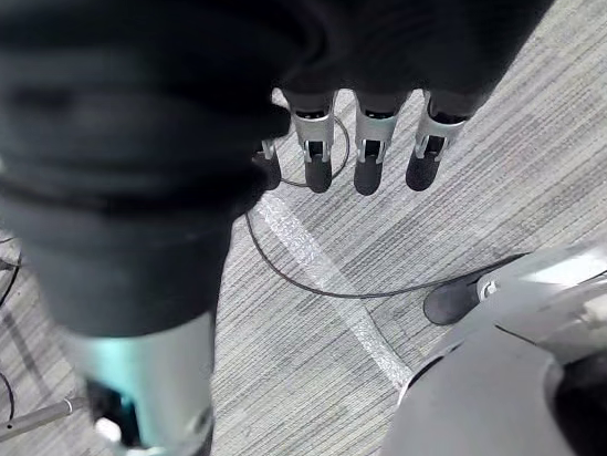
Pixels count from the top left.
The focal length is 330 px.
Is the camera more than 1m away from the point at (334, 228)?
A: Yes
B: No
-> B: No
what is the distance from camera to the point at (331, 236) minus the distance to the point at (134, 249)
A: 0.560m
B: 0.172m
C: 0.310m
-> A: 0.560m
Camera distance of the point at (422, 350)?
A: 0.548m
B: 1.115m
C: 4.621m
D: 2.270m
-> A: 0.548m
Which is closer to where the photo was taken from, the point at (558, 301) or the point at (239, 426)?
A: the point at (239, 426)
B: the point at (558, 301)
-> B: the point at (558, 301)
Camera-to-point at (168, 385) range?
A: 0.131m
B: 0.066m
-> B: 0.066m
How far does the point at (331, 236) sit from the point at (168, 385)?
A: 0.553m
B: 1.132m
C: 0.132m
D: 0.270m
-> A: 0.553m
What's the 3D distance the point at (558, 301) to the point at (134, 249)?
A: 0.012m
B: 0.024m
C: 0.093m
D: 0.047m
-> C: 0.093m
